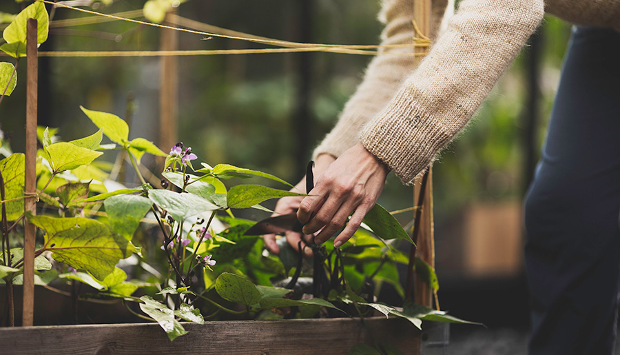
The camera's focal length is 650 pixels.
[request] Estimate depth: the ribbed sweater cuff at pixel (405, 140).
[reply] Approx. 1.051 m
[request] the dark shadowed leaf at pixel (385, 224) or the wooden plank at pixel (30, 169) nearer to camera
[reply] The wooden plank
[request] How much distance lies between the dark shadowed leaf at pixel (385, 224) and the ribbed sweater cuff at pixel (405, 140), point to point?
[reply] Approx. 0.144 m
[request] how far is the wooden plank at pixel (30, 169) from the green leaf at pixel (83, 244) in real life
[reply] Approx. 0.127 m
